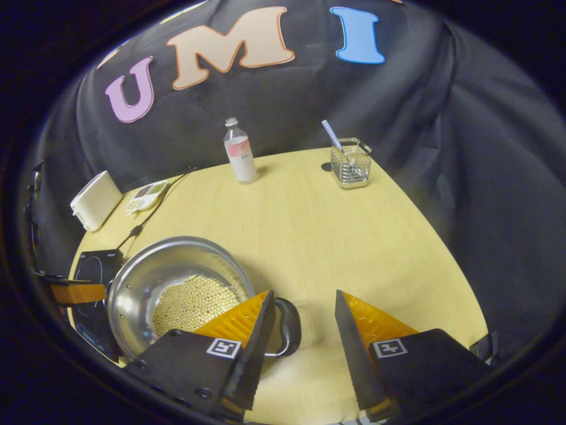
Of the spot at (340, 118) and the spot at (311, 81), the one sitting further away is the spot at (340, 118).
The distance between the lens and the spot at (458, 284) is 178 mm.
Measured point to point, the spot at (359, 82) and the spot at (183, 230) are 687 mm apart.
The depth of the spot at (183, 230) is 403 mm.
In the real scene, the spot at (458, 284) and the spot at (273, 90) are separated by 689 mm, point to point.
